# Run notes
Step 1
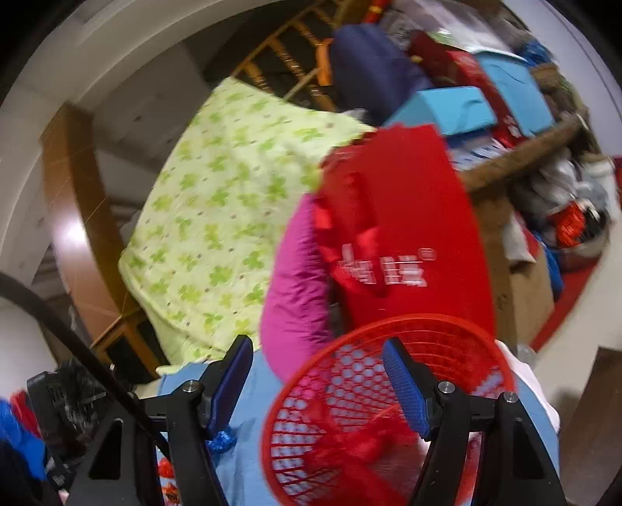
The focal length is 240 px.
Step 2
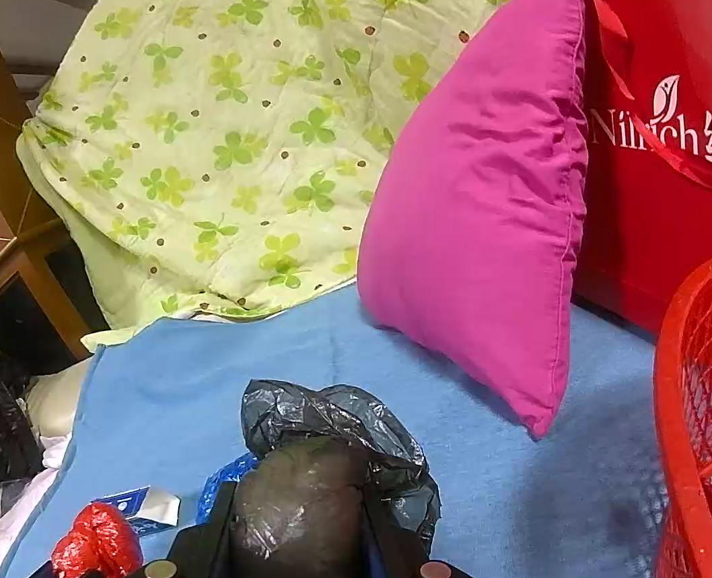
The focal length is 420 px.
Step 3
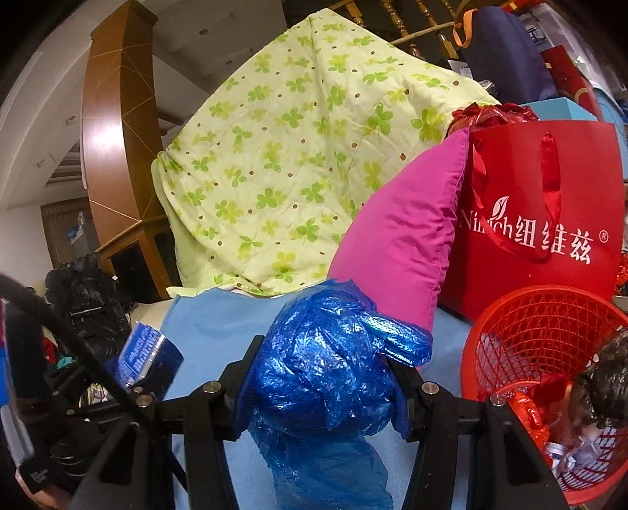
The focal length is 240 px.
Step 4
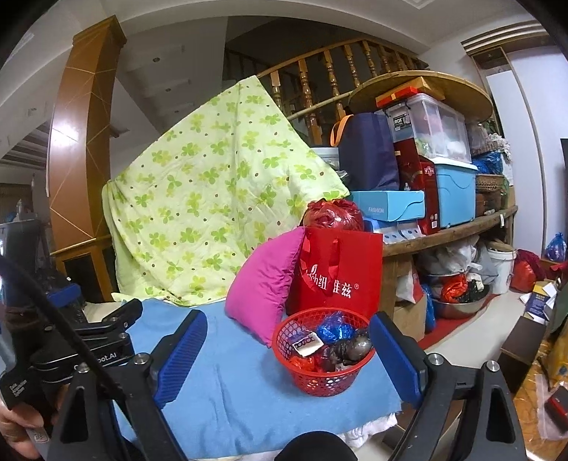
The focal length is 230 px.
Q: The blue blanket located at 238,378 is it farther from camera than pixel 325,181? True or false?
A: False
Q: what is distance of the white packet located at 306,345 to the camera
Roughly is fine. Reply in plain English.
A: The white packet located at 306,345 sits about 18 inches away.
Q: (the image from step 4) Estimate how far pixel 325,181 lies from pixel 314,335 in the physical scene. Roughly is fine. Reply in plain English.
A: Just about 26 inches.
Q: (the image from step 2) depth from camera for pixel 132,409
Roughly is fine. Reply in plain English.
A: About 23 inches.
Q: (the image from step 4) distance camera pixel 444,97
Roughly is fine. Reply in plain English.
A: Its depth is about 31 inches.
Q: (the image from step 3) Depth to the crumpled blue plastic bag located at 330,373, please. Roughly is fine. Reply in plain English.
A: Maybe 3 inches.
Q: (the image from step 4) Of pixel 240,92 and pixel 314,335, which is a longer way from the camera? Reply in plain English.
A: Probably pixel 240,92.
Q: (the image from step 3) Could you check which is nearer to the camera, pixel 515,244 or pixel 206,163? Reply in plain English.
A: Pixel 515,244 is closest.
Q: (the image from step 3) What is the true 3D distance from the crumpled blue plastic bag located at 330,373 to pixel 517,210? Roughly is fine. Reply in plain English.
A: Straight line: 13 inches.
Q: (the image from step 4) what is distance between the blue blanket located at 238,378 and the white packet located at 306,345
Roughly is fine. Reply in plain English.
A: They're about 9 inches apart.
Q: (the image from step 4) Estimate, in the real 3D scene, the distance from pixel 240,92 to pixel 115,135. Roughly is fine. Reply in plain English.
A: 139 inches
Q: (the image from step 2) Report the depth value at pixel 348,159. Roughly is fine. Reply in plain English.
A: I'd estimate 36 inches.
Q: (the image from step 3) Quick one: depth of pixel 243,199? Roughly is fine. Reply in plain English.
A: Its depth is about 39 inches.
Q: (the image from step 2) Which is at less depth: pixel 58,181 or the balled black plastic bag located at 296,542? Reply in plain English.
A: The balled black plastic bag located at 296,542 is nearer the lens.
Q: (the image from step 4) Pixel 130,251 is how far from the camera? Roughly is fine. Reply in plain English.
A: Maybe 43 inches.
